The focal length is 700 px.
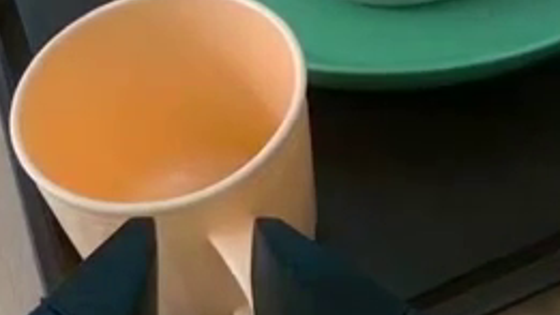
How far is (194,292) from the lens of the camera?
208 millimetres

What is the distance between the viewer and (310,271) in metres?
0.087

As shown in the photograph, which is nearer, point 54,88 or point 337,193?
point 54,88

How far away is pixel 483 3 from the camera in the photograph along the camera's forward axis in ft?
1.078

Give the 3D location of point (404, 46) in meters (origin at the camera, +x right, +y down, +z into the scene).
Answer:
(0.053, -0.049, 0.317)

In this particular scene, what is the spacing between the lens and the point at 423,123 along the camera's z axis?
0.974 feet

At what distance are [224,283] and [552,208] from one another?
0.130 metres

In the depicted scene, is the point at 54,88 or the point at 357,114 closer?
the point at 54,88

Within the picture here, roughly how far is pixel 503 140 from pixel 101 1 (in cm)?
21.4

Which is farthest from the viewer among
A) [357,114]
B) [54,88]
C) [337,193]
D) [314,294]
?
[357,114]

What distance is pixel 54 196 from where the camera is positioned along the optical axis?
0.181 meters

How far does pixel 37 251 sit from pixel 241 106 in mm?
94

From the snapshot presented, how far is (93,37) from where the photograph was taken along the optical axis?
217 mm

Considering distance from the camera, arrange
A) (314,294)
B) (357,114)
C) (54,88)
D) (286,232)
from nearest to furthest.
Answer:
(314,294), (286,232), (54,88), (357,114)

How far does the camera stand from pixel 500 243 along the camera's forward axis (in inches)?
10.30

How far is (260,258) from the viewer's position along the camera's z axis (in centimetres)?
10.2

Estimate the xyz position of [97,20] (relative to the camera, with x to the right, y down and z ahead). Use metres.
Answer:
(-0.059, -0.044, 0.216)

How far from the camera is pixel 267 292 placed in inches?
3.85

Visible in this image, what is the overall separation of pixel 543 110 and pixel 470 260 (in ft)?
0.248

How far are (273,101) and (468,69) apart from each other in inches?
3.02

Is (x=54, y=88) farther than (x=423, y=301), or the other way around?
(x=423, y=301)

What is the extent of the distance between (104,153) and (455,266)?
129 millimetres

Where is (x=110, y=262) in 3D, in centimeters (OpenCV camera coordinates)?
(-2.1, 1.3, 8.6)
